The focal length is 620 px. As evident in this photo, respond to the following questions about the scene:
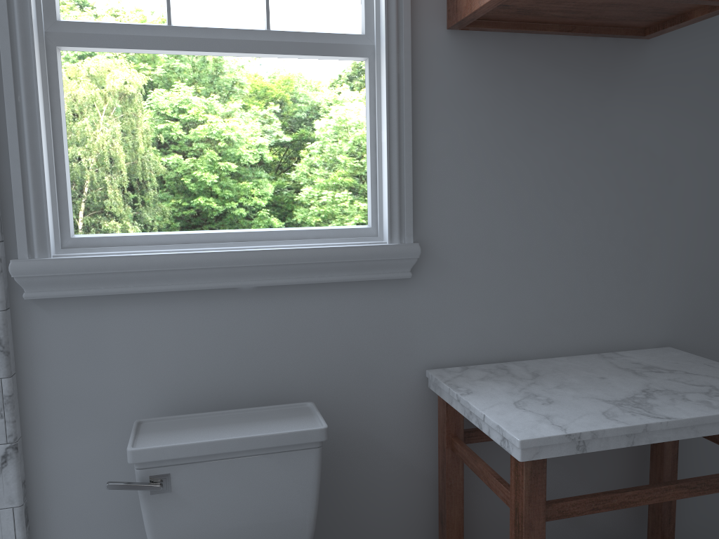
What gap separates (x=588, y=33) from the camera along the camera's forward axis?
5.82 feet

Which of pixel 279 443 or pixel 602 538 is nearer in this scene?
pixel 279 443

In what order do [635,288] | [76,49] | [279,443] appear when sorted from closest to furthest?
[279,443] < [76,49] < [635,288]

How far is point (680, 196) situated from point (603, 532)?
1.11 m

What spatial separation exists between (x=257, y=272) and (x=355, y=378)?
0.41m

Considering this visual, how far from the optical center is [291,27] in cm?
1404

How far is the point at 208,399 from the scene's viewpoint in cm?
165

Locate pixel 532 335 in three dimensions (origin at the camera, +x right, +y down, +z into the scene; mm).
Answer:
(520, 199, 1872)

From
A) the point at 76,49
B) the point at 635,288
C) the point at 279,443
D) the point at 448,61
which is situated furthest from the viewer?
the point at 635,288

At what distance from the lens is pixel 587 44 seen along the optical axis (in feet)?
5.94

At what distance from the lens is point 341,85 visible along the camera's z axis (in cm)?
1407

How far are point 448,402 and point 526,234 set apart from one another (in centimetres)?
55

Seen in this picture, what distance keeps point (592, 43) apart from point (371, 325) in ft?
3.42

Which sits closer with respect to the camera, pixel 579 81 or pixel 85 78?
pixel 579 81

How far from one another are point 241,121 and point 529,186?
12.7 m

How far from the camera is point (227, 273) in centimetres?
159

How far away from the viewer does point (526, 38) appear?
1.76 metres

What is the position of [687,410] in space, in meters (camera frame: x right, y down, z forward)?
(0.75, 0.32, 1.42)

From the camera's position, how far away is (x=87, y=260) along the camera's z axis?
1.49 m

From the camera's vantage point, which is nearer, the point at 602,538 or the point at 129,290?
the point at 129,290

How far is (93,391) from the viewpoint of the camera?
1.57 metres

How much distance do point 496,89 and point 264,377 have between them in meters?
1.03

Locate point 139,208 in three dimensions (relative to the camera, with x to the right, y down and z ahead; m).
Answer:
(-4.67, -1.29, 13.22)
